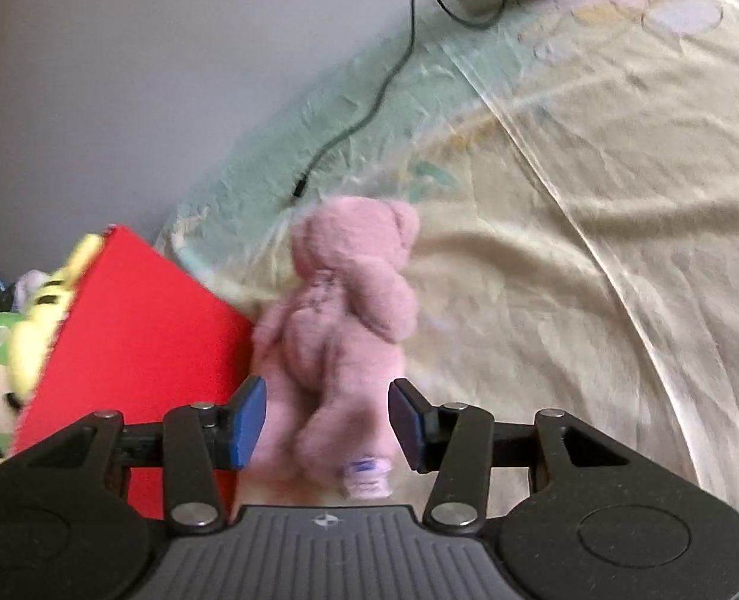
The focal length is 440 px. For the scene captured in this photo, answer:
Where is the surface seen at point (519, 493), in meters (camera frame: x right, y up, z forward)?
(0.054, -0.068, 0.140)

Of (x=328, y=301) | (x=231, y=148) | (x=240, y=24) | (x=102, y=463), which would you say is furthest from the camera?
(x=231, y=148)

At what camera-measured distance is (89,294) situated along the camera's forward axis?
0.198 meters

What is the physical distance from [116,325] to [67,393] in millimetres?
50

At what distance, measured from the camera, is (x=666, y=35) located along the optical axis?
206mm

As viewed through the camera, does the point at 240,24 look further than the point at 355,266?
Yes

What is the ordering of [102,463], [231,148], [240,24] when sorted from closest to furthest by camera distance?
[102,463], [240,24], [231,148]

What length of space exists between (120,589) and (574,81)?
0.317 metres

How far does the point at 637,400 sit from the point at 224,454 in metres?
0.138

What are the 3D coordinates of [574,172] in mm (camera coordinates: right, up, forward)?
(110, 65, 211)

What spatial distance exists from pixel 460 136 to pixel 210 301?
20.4 centimetres

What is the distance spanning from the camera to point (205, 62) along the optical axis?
1.739ft

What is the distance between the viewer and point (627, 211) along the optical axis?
179 mm

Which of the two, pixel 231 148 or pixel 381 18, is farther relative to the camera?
pixel 231 148

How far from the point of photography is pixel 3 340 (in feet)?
0.679

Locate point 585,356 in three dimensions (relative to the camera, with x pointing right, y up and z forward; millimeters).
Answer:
(86, -23, 161)

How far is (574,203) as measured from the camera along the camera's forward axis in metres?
0.201

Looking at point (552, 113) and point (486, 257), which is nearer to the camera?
point (486, 257)

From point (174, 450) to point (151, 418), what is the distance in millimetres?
161

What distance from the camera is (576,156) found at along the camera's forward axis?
21.5 centimetres

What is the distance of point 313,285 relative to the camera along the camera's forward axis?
0.731 ft

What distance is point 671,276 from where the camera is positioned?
0.150 meters

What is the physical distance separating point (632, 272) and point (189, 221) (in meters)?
0.567
